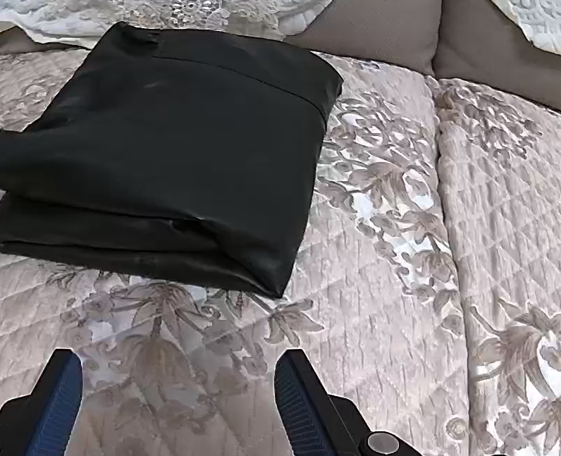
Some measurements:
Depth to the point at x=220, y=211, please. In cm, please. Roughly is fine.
22 centimeters
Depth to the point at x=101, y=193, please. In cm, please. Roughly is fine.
22 centimeters
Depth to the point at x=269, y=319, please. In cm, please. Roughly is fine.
23 centimeters
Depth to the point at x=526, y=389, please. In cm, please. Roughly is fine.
21 centimeters
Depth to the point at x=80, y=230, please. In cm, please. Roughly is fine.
23 centimeters
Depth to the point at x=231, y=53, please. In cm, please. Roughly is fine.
33 centimeters
